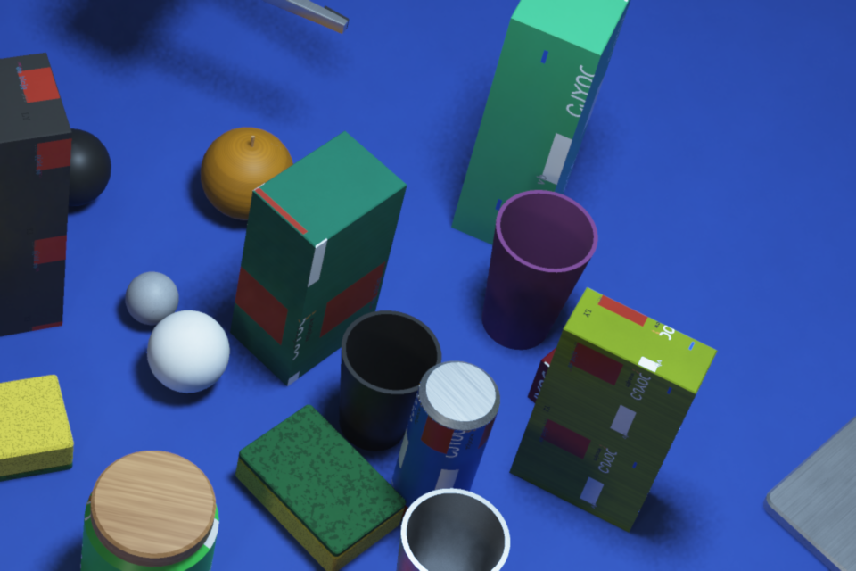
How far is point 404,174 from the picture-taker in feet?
5.258

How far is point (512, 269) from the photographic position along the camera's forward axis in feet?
4.729

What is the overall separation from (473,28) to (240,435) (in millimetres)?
449

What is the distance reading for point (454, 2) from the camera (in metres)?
1.723

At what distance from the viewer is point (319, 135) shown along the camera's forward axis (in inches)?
63.46

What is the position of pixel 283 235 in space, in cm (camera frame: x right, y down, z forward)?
(-9.5, -3.3, 136.0)

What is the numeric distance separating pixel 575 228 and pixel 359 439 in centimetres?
21.5

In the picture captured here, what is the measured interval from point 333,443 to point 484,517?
0.144m

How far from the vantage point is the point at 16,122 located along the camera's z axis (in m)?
1.297

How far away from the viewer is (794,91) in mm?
1728

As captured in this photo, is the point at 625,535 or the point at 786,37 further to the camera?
the point at 786,37

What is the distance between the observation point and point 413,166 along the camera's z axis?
1609mm

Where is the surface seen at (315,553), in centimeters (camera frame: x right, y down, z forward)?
(-7.5, 17.8, 138.2)

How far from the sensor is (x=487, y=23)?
171.5 centimetres

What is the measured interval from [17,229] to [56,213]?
0.028 m

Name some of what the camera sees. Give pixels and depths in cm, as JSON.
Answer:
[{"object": "ball", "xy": [152, 297], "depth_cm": 145.1}, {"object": "box", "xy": [315, 255], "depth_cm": 134.7}]

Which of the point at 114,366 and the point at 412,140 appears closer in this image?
the point at 114,366
